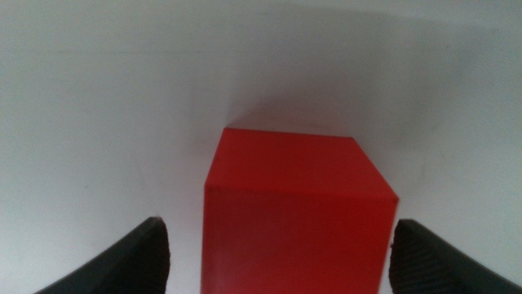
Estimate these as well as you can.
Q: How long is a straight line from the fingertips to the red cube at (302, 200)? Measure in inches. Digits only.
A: 1.2
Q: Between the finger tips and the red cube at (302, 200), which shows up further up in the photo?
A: the red cube at (302, 200)
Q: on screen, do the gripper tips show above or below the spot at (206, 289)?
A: above
